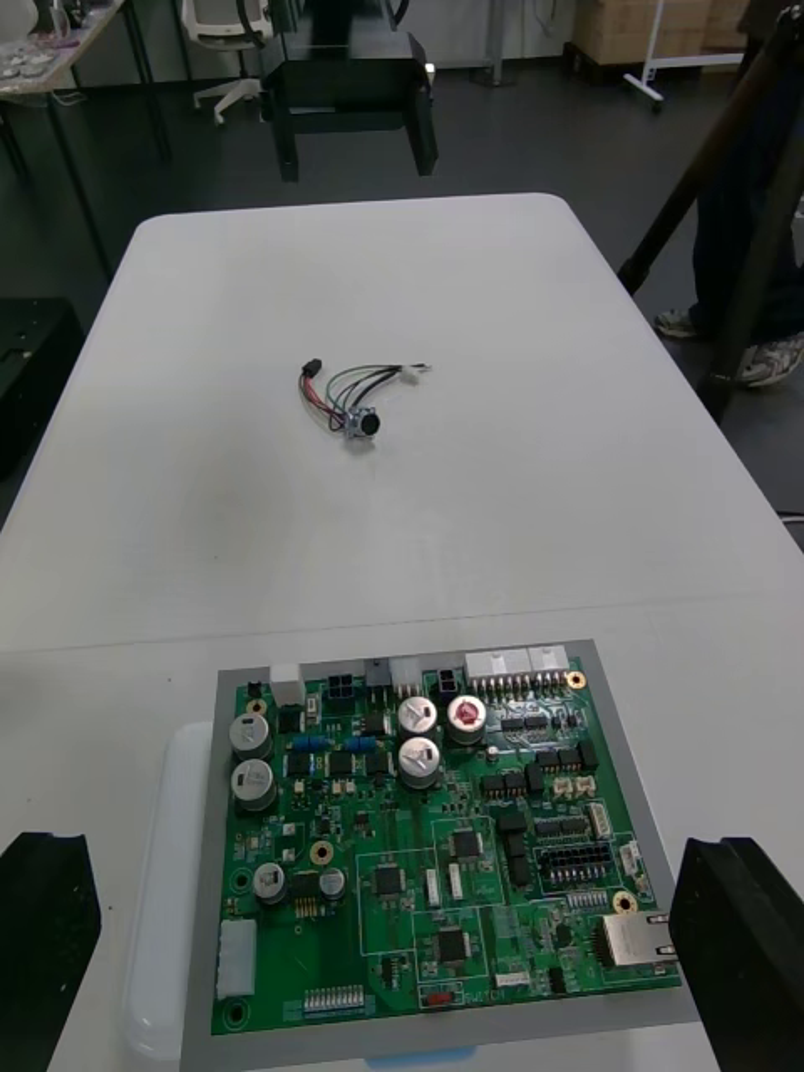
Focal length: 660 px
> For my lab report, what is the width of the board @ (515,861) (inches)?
It measures about 6.7 inches.
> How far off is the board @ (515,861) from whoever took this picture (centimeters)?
26.5 centimeters, roughly.
